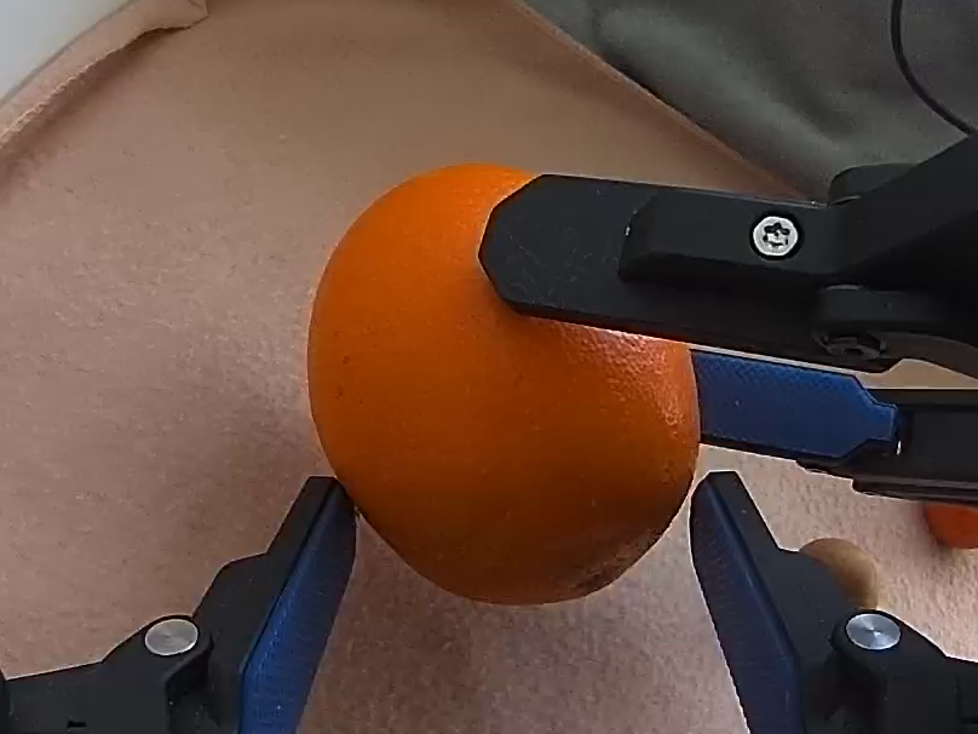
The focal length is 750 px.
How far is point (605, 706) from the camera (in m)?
0.142
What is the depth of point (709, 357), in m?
0.147
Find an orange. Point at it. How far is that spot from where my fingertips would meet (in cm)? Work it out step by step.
Where the fingertips would meet: pixel (525, 490), depth ≈ 13.1 cm
Orange: pixel (511, 451), depth ≈ 9.6 cm
Ahead = object depth - fingertip depth = 9.6 - 13.1 = -3.5 cm
Right of the fingertips ≈ -0.2 cm
Down from the fingertips ≈ -1.4 cm
Distance = √(ahead² + right² + down²) = √((-3.5)² + (-0.2)² + (-1.4)²) = 3.8 cm
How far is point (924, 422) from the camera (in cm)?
13.1
